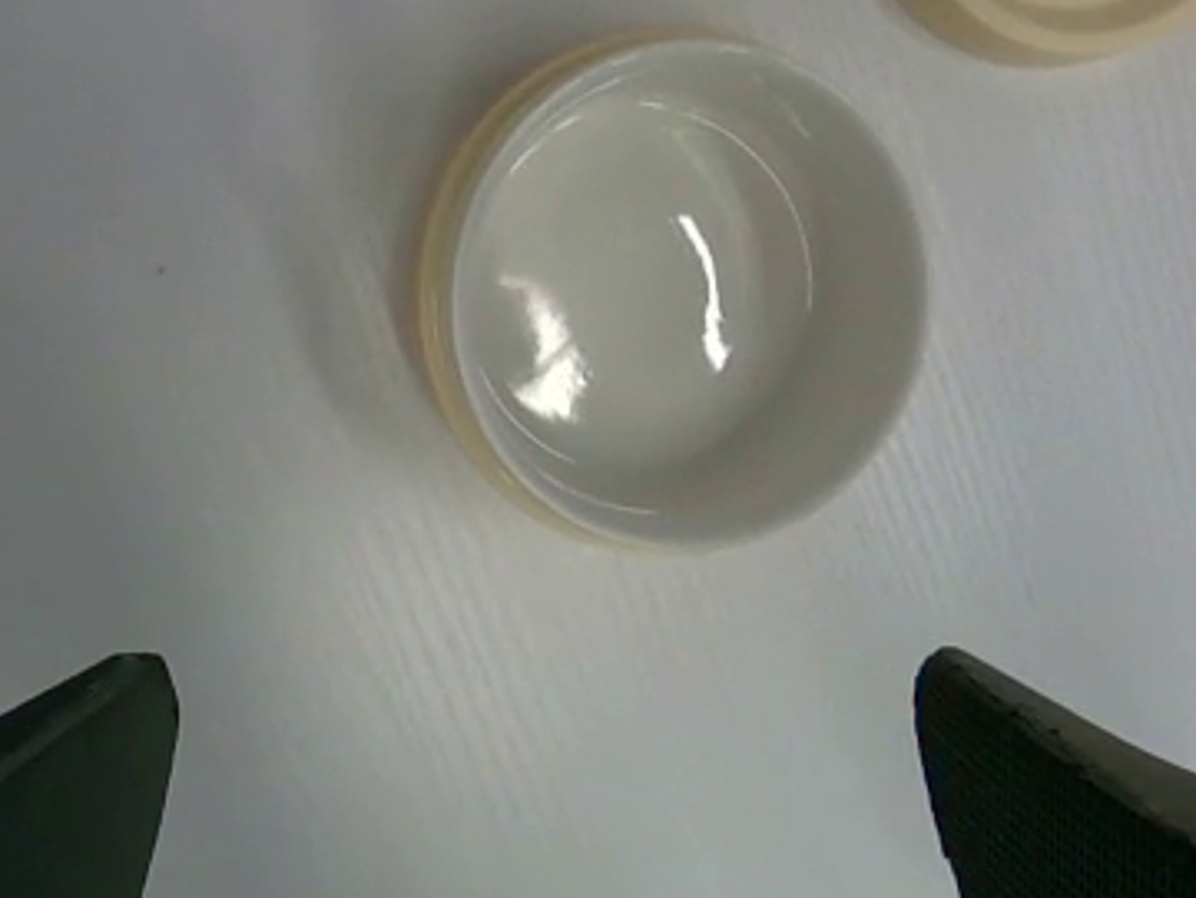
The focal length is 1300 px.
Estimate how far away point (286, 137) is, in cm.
30.4
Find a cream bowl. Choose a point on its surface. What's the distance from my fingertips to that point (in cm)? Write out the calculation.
Where the fingertips would meet: at (532, 686), depth ≈ 14.9 cm
Cream bowl: at (674, 276), depth ≈ 31.9 cm
Forward = object depth − fingertip depth = 31.9 − 14.9 = 17.0 cm
Right of the fingertips ≈ 3.6 cm
Down from the fingertips ≈ -7.9 cm
Total distance = √(forward² + right² + down²) = √(17.0² + 3.6² + (-7.9)²) = 19.1 cm
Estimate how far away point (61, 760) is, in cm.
11.7
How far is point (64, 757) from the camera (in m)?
0.118
